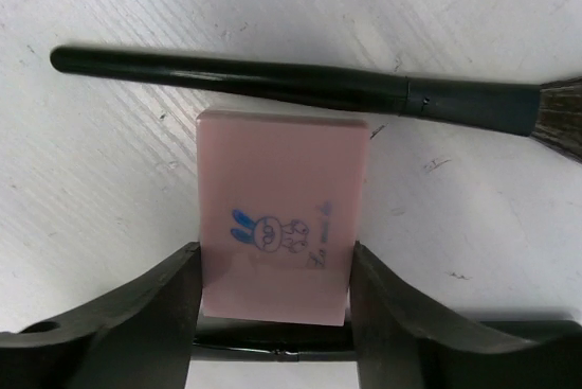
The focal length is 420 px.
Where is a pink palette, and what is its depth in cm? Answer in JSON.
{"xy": [280, 178], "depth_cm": 12.8}
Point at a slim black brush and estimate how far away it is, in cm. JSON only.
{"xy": [580, 117], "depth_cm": 12.2}
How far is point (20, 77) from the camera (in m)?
0.13
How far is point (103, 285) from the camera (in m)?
0.16
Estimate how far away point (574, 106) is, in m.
0.12
